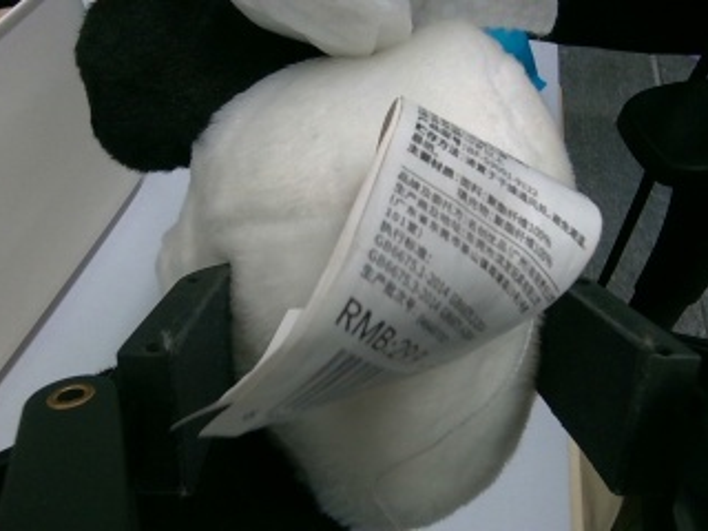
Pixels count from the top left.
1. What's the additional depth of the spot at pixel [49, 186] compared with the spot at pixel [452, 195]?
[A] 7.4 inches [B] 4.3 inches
[A]
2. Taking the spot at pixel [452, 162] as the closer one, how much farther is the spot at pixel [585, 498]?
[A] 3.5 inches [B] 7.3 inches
[B]
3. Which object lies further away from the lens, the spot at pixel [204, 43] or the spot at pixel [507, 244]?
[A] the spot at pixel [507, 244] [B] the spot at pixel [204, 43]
[B]
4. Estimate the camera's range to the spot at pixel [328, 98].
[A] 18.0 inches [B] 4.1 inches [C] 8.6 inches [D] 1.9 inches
[B]
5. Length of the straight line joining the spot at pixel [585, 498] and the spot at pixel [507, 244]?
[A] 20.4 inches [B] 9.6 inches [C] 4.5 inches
[B]
